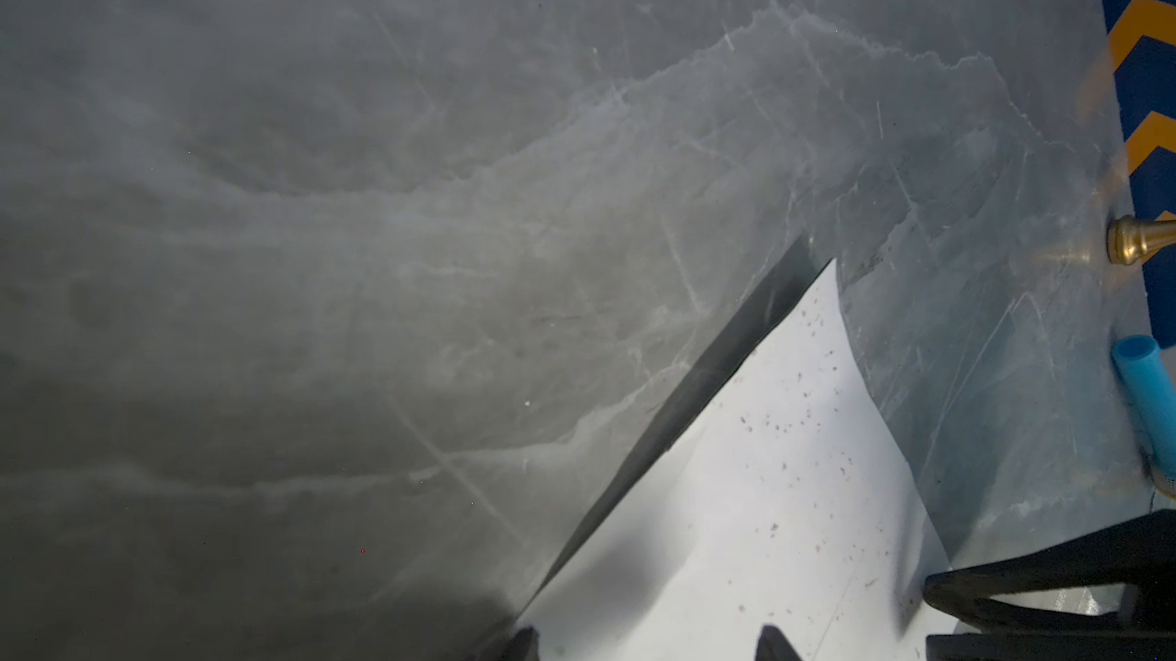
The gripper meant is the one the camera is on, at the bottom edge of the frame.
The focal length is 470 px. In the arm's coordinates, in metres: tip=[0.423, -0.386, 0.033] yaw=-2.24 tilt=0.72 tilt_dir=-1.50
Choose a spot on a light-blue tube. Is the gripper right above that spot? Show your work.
Light-blue tube: pixel (1159, 412)
Spot straight below the gripper: (615, 620)
Error right in the picture ≈ 0.426 m
Error up in the picture ≈ 0.031 m
Picture right, in the arm's axes = (cos(yaw), sin(yaw)) = (cos(-2.24), sin(-2.24)) = (-0.620, -0.784)
Picture up, in the arm's axes = (-sin(yaw), cos(yaw)) = (0.784, -0.620)
Move = error right × picture right + error up × picture up = 0.426 × (-0.620, -0.784) + 0.031 × (0.784, -0.620) = (-0.240, -0.353) m
Target = tip + move = (0.423, -0.386) + (-0.240, -0.353) = (0.183, -0.739) m
Distance to move = √((-0.240)² + (-0.353)²) = 0.427 m
Lined up (within 0.02 m)? 0.427 ≥ 0.02, so no
